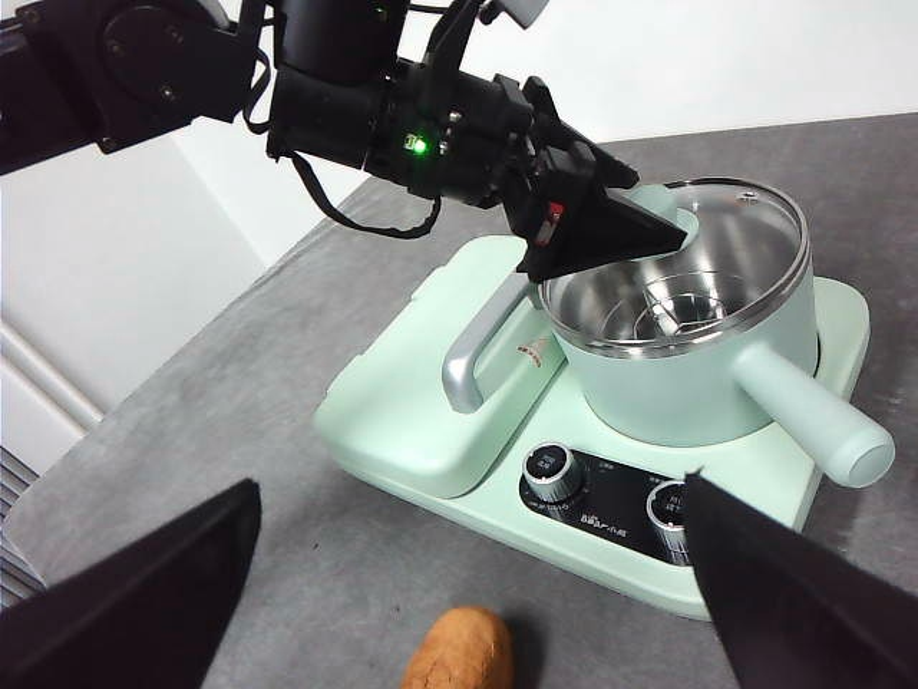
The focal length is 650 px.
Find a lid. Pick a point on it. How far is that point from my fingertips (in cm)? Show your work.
Where the fingertips would meet: at (475, 497), depth ≈ 12.3 cm
Lid: at (667, 305), depth ≈ 41.4 cm
Forward = object depth - fingertip depth = 41.4 - 12.3 = 29.1 cm
Right of the fingertips ≈ 12.5 cm
Down from the fingertips ≈ -5.4 cm
Straight-line distance = sqrt(forward^2 + right^2 + down^2) = sqrt(29.1^2 + 12.5^2 + (-5.4)^2) = 32.1 cm
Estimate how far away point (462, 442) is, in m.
0.433
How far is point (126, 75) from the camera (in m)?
0.279
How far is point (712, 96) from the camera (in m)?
0.751
